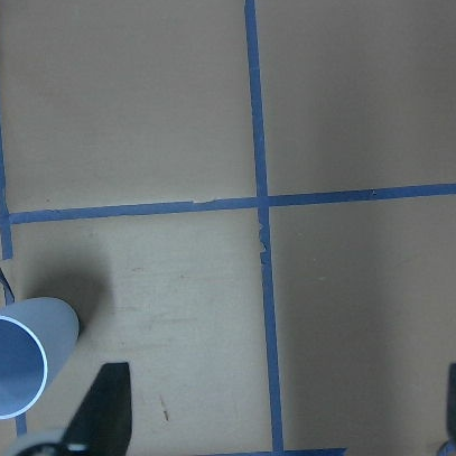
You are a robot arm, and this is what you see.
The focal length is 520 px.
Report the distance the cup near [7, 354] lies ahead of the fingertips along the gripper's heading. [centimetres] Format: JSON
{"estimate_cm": 28.3}
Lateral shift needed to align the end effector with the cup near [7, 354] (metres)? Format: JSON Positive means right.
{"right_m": -0.224}
